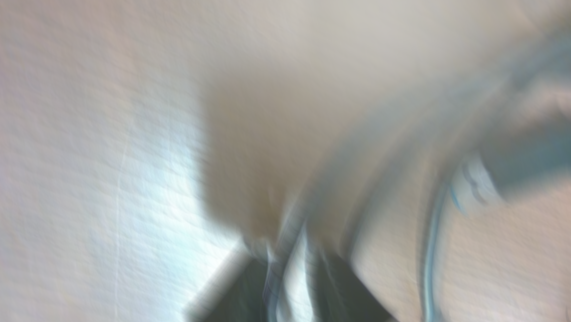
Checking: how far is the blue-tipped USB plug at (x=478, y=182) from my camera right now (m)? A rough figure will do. Roughly 0.10 m.
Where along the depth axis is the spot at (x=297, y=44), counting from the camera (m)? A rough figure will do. Roughly 0.08 m.
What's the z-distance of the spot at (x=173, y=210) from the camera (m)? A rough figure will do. Roughly 0.10 m.
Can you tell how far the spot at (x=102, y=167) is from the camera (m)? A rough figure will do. Roughly 0.09 m.
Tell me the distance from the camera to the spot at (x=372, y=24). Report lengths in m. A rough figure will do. Roughly 0.08 m.
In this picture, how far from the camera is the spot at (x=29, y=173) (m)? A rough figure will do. Roughly 0.09 m.
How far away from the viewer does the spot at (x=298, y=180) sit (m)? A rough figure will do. Roughly 0.10 m.
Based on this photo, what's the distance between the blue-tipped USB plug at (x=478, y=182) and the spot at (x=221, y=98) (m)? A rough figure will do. Roughly 0.09 m.
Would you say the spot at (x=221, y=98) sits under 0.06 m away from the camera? No.
